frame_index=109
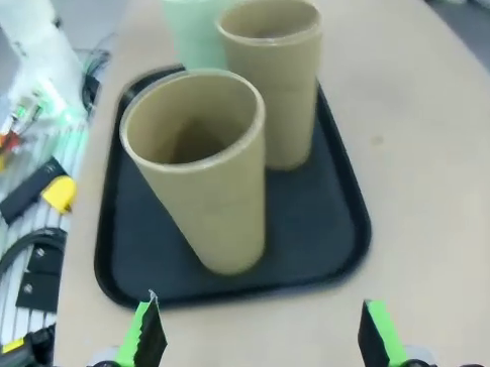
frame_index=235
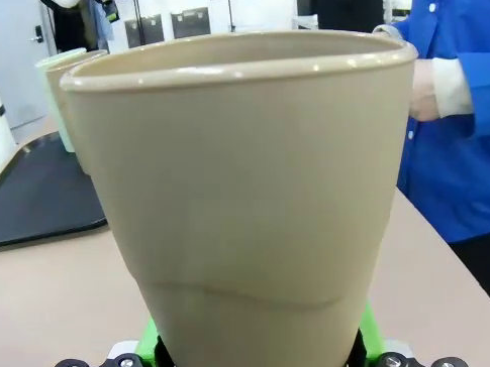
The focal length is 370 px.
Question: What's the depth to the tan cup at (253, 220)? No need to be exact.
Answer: roughly 60 mm

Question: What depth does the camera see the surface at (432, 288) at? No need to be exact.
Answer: roughly 250 mm

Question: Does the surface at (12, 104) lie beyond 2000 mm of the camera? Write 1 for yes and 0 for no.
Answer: 1

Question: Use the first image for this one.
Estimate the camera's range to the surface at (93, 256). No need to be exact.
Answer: roughly 348 mm

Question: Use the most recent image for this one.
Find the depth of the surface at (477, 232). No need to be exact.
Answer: roughly 476 mm

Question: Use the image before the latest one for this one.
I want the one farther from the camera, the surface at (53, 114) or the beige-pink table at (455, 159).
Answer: the surface at (53, 114)

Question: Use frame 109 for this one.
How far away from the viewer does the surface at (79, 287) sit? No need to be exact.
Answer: roughly 330 mm

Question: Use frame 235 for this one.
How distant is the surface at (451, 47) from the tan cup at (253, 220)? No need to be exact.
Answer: roughly 518 mm

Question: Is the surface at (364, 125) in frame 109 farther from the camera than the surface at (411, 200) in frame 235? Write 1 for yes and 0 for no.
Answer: 0

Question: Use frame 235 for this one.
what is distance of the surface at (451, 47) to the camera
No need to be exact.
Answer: roughly 440 mm

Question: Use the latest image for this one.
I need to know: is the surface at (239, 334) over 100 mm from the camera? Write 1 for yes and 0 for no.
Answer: 0

